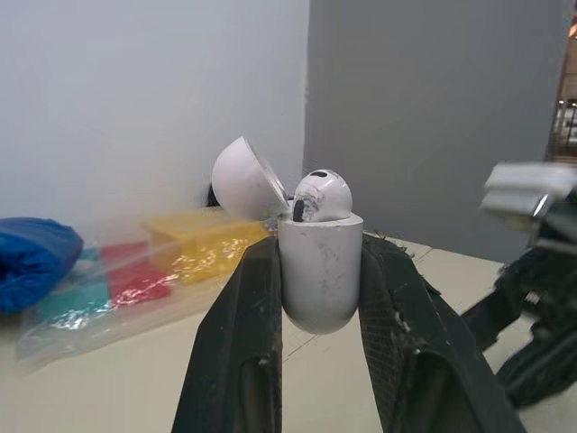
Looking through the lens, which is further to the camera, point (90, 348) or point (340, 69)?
point (340, 69)

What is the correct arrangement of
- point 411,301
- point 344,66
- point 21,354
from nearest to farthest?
1. point 411,301
2. point 21,354
3. point 344,66

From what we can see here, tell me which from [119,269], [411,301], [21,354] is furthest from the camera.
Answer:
[119,269]

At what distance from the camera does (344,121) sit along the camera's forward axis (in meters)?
0.852

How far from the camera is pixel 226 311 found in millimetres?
67

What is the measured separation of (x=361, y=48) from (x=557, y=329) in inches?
30.19

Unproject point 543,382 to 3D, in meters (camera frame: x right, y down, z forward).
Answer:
(0.115, 0.074, 0.158)

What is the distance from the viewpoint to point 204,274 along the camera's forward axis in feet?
1.462

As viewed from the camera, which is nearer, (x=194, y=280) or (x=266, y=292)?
(x=266, y=292)

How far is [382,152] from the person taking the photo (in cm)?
82.4

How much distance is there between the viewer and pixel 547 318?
7.00 inches

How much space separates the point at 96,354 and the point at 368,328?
353 millimetres

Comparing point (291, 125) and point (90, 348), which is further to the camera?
point (291, 125)

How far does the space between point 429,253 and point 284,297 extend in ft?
2.134

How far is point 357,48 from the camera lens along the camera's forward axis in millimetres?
802

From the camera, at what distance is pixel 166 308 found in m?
0.410

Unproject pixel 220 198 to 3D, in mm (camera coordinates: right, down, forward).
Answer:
(-16, -5, 84)

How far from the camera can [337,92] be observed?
0.845 meters

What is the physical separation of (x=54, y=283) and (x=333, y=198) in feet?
1.240

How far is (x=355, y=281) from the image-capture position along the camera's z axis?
0.084 meters

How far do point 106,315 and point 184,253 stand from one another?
110 mm

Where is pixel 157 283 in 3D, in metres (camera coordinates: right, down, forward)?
(-0.151, 0.075, 0.407)

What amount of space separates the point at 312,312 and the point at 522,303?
168 mm
